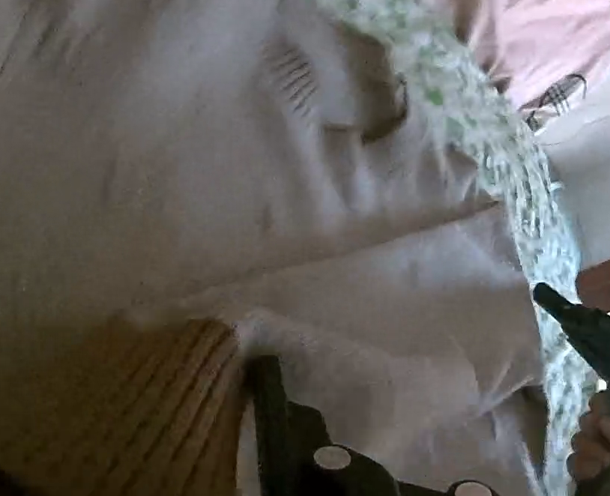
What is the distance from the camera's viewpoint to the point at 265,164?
18.5 centimetres

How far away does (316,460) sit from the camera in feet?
0.266

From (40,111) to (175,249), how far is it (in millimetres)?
60

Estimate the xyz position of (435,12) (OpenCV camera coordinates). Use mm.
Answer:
(162, -272, 479)

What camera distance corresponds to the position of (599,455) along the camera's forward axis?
0.318m

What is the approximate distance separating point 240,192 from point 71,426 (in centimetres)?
11.0

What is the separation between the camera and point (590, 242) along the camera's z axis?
179.1cm

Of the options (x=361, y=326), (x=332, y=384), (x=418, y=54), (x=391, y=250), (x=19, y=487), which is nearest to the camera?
(x=19, y=487)

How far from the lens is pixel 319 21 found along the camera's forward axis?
0.257 metres

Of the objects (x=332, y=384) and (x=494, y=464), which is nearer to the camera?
(x=332, y=384)

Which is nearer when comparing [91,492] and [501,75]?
[91,492]

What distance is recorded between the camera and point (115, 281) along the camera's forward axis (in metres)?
0.121

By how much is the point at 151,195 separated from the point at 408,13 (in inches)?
15.05

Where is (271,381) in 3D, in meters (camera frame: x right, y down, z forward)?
(-0.008, 0.034, 0.113)

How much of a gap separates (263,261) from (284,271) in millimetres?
10

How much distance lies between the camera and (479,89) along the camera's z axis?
0.571m

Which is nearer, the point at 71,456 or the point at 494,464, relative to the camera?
the point at 71,456

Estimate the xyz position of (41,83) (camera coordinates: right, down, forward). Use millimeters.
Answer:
(-74, -48, 112)

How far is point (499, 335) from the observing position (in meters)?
0.321

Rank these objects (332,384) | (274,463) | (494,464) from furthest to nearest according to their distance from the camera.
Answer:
(494,464) → (332,384) → (274,463)

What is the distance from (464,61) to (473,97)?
49 millimetres

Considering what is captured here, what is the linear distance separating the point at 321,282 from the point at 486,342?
0.576 feet

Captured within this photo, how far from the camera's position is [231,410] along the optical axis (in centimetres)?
10.7
